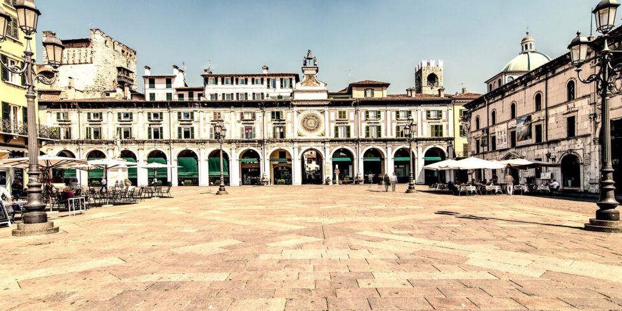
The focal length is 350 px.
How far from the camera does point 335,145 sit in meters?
46.6

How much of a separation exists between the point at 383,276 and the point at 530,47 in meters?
63.3

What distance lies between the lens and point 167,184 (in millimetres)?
45146

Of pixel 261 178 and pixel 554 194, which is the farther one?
pixel 261 178

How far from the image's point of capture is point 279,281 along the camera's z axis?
4995 millimetres

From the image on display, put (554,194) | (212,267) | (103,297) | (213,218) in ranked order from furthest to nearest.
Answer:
(554,194), (213,218), (212,267), (103,297)

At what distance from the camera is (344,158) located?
47.2 m

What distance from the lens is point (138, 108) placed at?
45.2 meters

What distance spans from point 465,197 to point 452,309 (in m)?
18.2

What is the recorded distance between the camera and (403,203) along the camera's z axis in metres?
16.5

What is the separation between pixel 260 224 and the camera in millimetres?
10252

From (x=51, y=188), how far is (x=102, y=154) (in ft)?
102

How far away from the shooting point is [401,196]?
21.5m

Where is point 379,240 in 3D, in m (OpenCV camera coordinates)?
(1.52, 1.90, 7.73)

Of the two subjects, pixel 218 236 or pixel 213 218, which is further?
pixel 213 218

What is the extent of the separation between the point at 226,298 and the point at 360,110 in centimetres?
4361

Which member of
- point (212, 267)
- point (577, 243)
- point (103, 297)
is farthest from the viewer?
point (577, 243)

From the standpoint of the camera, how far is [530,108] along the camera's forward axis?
30226 millimetres

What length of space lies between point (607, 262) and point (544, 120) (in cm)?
2700

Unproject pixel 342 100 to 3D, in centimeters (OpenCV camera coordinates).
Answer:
(420, -727, 4599)

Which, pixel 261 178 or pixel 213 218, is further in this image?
pixel 261 178

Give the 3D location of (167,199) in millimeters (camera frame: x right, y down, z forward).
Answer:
(-8680, 2683, 21282)

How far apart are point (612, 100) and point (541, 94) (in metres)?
7.58
